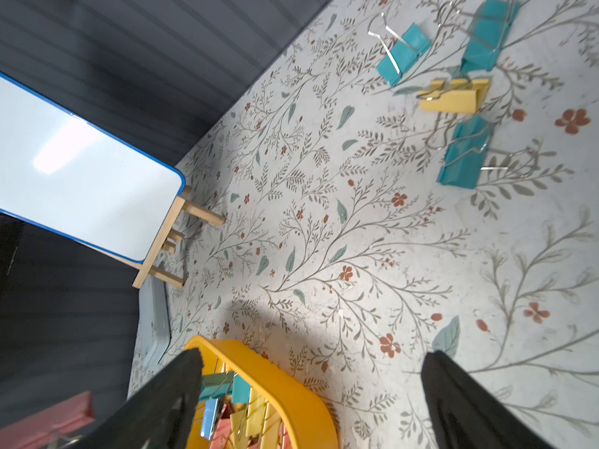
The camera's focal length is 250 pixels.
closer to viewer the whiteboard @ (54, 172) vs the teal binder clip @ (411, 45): teal binder clip
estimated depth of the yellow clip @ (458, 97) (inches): 8.3
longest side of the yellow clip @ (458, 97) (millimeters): 55
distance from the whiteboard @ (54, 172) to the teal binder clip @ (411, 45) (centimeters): 52.2
